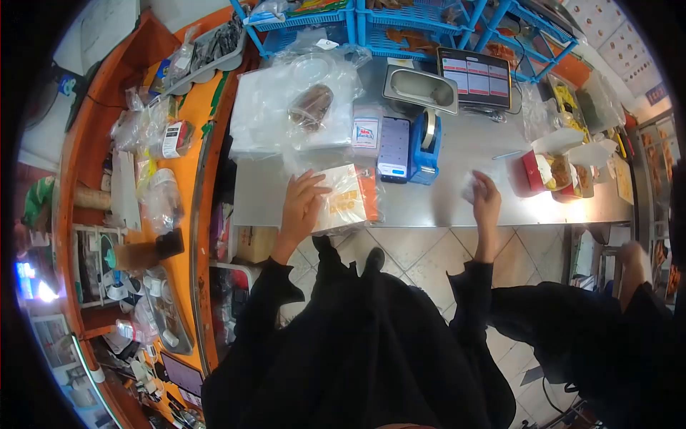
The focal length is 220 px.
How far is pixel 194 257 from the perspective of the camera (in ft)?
1.730

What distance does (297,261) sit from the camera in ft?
4.252

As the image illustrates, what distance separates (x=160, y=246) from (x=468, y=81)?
1424mm

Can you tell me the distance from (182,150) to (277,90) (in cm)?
35.6

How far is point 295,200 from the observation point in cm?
35.9

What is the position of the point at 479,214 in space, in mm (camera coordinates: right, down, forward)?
(228, -2, 343)

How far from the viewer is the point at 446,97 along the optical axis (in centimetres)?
44.6

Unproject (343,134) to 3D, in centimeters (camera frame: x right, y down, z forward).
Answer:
(-1.6, -18.5, 48.2)

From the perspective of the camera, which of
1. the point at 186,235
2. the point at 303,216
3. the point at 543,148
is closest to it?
the point at 303,216

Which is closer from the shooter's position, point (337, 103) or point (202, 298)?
point (337, 103)

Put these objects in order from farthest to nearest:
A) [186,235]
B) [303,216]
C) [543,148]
1. [186,235]
2. [543,148]
3. [303,216]

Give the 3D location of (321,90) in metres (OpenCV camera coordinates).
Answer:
(-0.065, -0.281, 0.437)

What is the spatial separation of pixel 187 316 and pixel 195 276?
0.145m

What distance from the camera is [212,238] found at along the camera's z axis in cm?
88.6

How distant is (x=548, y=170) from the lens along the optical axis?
0.431m

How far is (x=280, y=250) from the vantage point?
1.178 ft

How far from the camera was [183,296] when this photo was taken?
500 mm

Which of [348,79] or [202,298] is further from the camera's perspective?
[202,298]

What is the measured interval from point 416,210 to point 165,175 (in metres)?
0.761

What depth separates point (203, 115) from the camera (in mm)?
546

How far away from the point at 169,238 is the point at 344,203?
0.906 meters

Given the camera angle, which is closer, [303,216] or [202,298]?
[303,216]

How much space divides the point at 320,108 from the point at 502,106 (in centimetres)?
53.3
